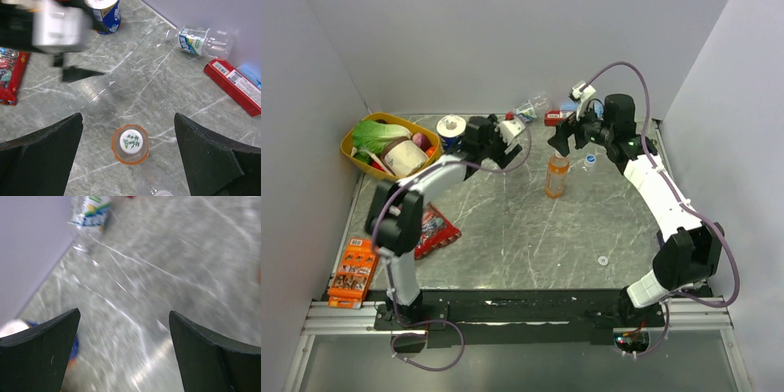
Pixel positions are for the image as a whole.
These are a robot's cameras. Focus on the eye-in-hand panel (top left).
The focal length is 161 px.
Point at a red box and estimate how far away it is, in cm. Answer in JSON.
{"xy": [234, 85], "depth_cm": 42.6}
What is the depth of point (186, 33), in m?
0.45
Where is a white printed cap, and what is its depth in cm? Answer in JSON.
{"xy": [130, 141], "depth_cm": 20.1}
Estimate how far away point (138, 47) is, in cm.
51.5
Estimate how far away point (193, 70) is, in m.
0.49
